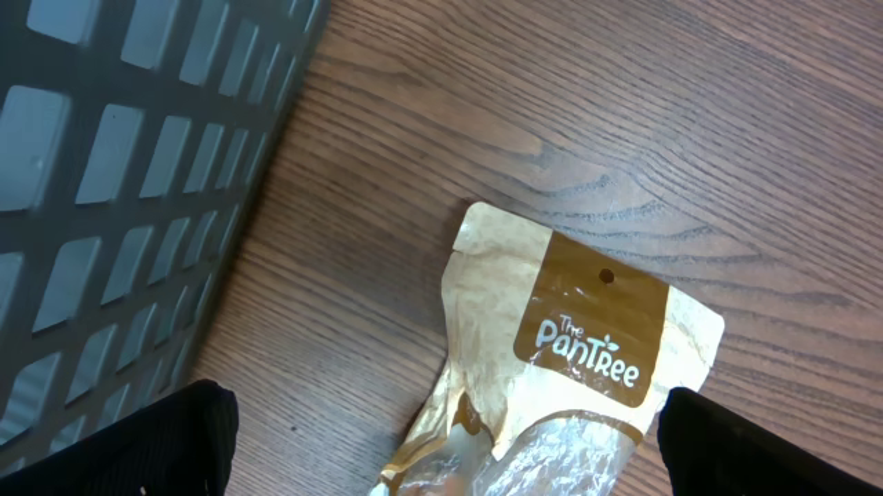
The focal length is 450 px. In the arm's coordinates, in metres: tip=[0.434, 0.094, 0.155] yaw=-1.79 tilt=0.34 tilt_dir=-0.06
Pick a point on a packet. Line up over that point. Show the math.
Packet: pixel (577, 336)
Going straight down, the gripper lands at: (455, 287)
Error right in the image ≈ 0.057 m
Error up in the image ≈ -0.020 m
Image right, in the arm's axes = (cos(yaw), sin(yaw)) = (cos(-1.79), sin(-1.79)) = (-0.217, -0.976)
Image up, in the arm's axes = (-sin(yaw), cos(yaw)) = (0.976, -0.217)
Move = error right · image right + error up · image up = 0.057 · (-0.217, -0.976) + (-0.020) · (0.976, -0.217) = (-0.032, -0.051) m
New position = tip + move = (0.434, 0.094) + (-0.032, -0.051) = (0.402, 0.043) m
Length of the move = √((-0.032)² + (-0.051)²) = 0.060 m
Lined up before moving (within 0.02 m)? 0.060 ≥ 0.02, so no
